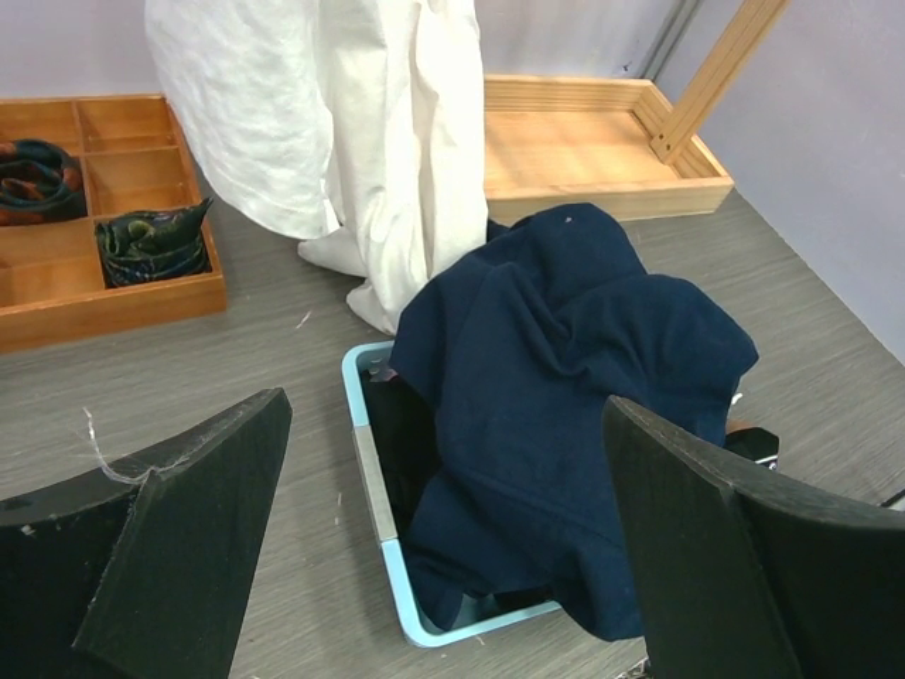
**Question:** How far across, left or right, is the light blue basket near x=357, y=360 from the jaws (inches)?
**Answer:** Left by 2.7in.

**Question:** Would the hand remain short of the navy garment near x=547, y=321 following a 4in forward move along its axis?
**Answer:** Yes.

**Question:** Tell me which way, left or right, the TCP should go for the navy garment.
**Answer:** Right.

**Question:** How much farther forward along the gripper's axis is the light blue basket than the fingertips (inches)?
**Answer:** 6.6in.

